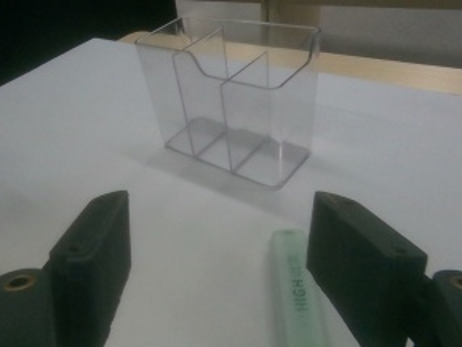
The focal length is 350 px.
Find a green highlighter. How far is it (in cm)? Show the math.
Pixel: (301, 319)
Endpoints: (275, 311), (321, 305)
Apparent size = sqrt((321 - 275)^2 + (311 - 305)^2) = 46 px
Actual size ≈ 2.5 cm
Distance from the camera = focal length * actual size / apparent size = 350 * 2.5 / 46 = 19.0 cm
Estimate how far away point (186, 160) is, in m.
0.318
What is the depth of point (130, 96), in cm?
43.1
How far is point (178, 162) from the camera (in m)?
0.319
